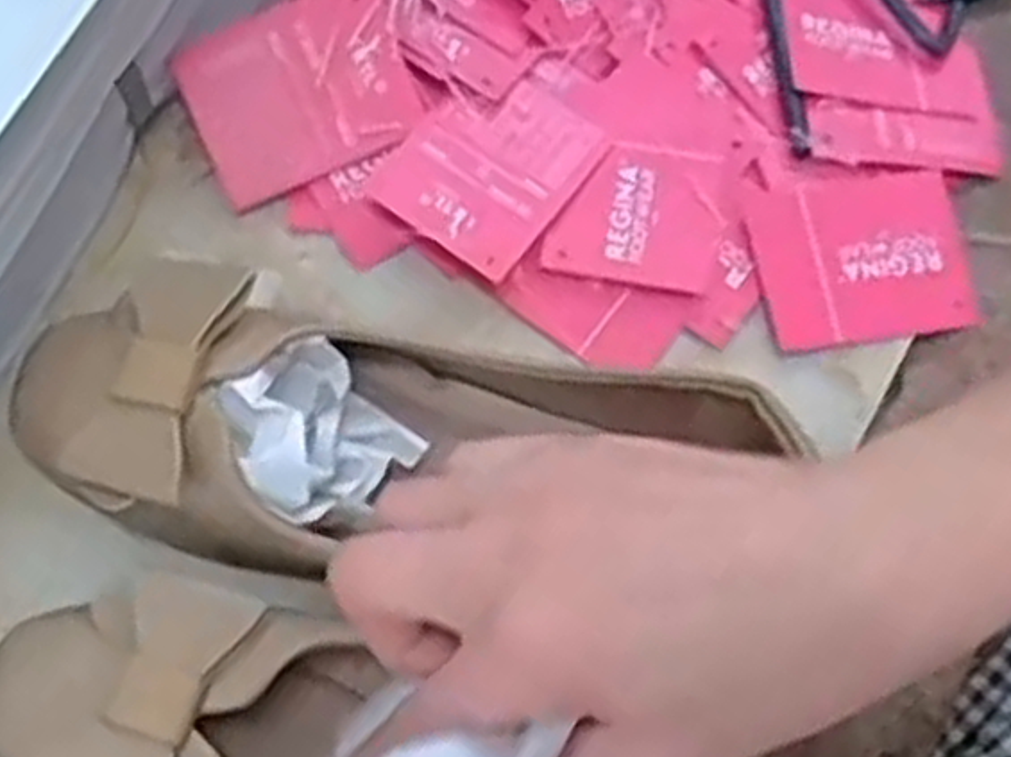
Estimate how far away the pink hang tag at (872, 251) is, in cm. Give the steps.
Edge pixels: (754, 262), (968, 262)
Real span ≈ 7.1 cm
Apparent span = 968 - 754 = 214 px
Focal length ≈ 1370 px
Depth = focal length · real span / apparent span = 1370 · 7.1 / 214 = 45.5 cm
